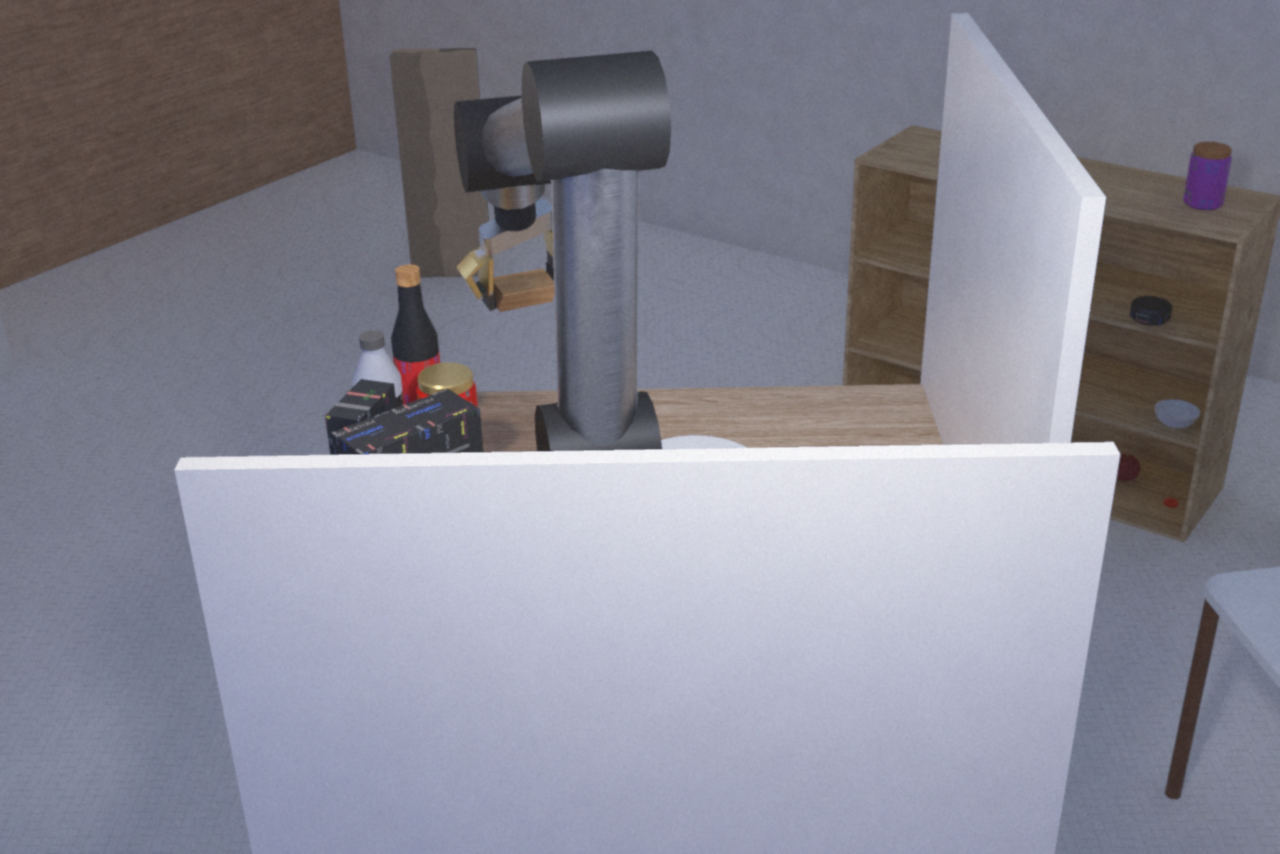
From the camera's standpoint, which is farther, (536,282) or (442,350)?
(442,350)

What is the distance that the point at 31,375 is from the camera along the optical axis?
415.8 cm

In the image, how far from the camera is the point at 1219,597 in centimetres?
240.3

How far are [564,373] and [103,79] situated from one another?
3.801 m

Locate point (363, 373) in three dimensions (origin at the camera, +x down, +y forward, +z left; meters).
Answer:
(-0.065, 1.810, 0.335)

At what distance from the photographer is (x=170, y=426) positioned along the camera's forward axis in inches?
153.21

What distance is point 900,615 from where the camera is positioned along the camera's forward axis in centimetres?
134.7

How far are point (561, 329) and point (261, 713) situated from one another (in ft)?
1.519

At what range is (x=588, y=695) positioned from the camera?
1393mm

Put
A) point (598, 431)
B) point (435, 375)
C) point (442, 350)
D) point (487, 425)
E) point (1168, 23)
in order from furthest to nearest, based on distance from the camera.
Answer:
point (442, 350) > point (1168, 23) > point (487, 425) > point (435, 375) > point (598, 431)

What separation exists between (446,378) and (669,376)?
7.370 feet

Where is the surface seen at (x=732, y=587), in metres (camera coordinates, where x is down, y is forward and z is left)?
(0.143, 1.332, -0.082)

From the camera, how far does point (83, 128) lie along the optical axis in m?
4.752

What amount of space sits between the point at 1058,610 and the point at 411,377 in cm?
90.9

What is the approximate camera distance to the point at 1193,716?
100.63 inches

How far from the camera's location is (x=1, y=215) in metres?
4.602

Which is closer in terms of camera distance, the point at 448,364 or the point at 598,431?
the point at 598,431

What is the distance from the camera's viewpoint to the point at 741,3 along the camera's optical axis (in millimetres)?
4474

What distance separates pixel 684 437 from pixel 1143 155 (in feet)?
8.194

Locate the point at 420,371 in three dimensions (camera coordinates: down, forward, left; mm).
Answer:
(-71, 1913, 281)

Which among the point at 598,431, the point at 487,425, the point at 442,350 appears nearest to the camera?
the point at 598,431

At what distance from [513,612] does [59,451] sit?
2.798 meters

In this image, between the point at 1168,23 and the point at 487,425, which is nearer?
the point at 487,425
